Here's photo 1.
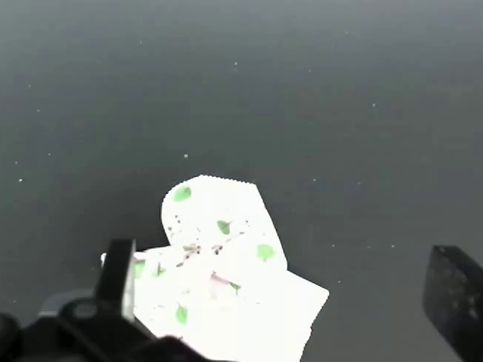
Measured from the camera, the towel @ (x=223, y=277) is 42.4 cm away.
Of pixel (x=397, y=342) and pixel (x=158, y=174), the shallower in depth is pixel (x=158, y=174).
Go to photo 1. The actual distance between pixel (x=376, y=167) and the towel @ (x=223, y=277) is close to 14.5 cm.
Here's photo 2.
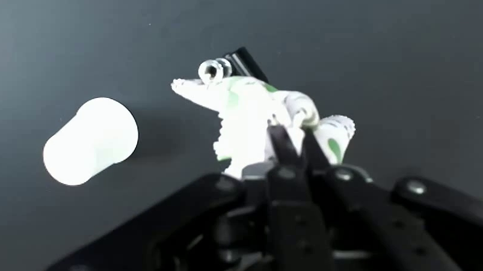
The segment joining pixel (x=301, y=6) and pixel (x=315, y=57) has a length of 6.5 cm.
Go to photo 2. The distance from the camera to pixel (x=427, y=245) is 9.5 cm.
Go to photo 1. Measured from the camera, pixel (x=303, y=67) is 40.0 cm away.
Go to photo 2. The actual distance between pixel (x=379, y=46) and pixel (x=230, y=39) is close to 17.3 cm.
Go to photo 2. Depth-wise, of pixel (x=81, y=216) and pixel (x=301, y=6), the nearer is pixel (x=301, y=6).
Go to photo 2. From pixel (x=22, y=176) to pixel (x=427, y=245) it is 62.9 cm.
